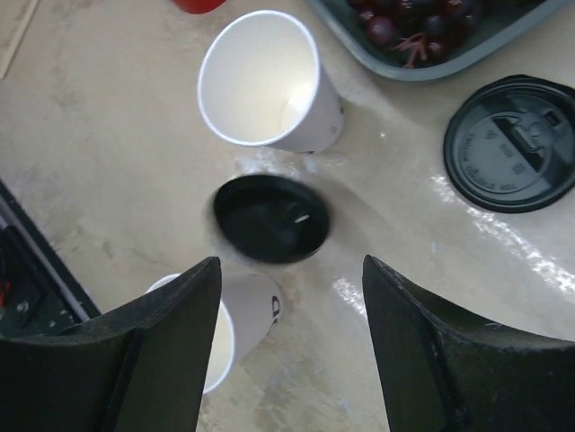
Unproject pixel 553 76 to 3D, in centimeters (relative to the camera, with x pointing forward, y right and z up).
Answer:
(25.5, 18.9, 10.6)

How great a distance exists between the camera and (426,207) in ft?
0.95

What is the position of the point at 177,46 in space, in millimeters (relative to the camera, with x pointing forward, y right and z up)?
(391, -131, 195)

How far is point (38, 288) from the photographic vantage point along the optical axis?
475 millimetres

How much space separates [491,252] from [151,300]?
0.856 feet

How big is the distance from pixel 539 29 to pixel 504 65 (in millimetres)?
32

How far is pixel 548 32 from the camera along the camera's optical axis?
0.839 ft

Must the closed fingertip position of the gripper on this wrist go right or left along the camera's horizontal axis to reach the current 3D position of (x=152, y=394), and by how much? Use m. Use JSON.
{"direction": "left", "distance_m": 0.030}

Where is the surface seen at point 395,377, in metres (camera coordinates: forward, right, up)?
(0.101, 0.029, -0.045)

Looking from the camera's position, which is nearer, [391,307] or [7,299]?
[391,307]

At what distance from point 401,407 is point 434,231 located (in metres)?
0.21

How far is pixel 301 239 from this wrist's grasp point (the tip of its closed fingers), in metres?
0.12

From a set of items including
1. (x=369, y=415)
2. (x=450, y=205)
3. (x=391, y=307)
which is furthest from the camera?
(x=369, y=415)

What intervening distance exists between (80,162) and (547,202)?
0.51m

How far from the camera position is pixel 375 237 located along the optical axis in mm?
307

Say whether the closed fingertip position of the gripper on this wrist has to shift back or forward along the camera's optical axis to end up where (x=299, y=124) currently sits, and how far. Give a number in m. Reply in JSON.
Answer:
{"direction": "forward", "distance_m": 0.068}

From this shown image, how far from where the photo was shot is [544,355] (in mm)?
44

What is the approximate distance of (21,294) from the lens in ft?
1.60

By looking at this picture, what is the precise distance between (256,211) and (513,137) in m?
0.19

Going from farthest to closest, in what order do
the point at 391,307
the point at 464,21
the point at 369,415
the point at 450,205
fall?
the point at 369,415, the point at 450,205, the point at 464,21, the point at 391,307

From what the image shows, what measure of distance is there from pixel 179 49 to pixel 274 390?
37.6 centimetres

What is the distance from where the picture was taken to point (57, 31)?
0.47 metres

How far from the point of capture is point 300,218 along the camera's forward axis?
0.873 feet

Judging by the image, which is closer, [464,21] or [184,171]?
[464,21]

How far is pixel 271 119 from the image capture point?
0.32m

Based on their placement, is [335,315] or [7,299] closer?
[335,315]

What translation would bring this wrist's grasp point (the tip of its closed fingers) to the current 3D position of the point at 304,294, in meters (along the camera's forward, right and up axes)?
(0.185, 0.010, -0.051)
